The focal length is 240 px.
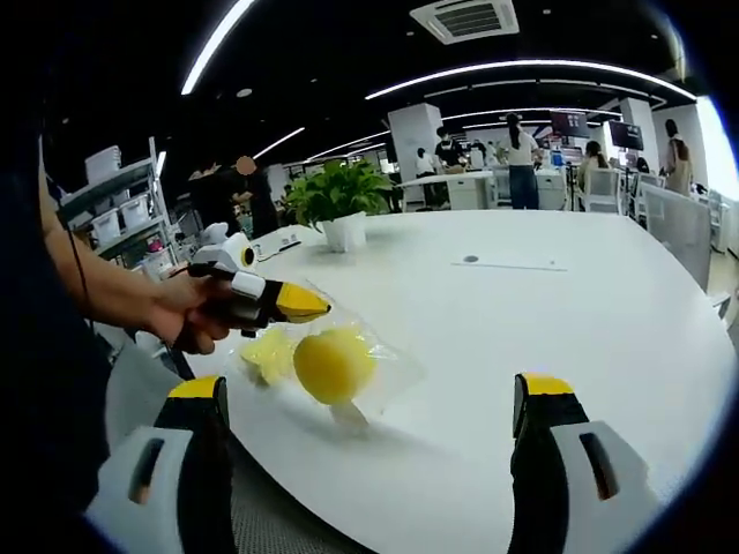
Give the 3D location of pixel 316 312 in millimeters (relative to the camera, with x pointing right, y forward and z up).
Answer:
(-52, 226, -38)

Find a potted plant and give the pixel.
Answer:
[341, 202]

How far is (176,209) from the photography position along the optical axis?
12.754 ft

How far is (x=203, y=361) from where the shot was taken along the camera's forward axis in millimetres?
404

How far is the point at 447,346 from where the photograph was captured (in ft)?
1.085

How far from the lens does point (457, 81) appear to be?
342.9cm

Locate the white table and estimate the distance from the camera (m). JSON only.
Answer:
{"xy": [554, 335], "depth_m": 0.276}

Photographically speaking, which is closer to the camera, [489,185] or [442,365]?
[442,365]

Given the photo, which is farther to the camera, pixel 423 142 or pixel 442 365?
pixel 423 142

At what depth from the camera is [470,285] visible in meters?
0.468

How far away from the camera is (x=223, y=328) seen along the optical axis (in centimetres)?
24.1

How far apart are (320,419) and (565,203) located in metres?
3.172

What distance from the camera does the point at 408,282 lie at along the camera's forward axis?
0.546m

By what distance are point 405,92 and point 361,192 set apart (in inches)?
186.83

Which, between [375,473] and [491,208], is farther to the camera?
[491,208]

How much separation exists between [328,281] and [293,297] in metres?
0.434

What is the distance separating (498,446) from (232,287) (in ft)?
1.010

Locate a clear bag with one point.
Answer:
[381,367]

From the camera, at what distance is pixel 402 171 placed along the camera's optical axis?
5.478m

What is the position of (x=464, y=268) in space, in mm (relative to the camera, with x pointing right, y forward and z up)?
(218, 540, 9)
